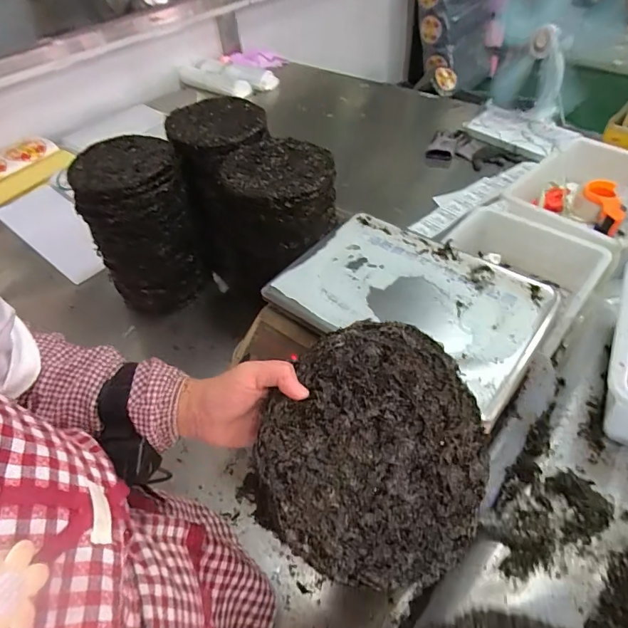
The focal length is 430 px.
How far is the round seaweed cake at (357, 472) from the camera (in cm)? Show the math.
Edge pixels: (373, 320), (373, 589)
Actual span ≈ 22.7 cm
Apparent span = 589 − 320 = 269 px
Depth = focal length × actual span ÷ apparent span = 430 × 22.7 ÷ 269 = 36.3 cm
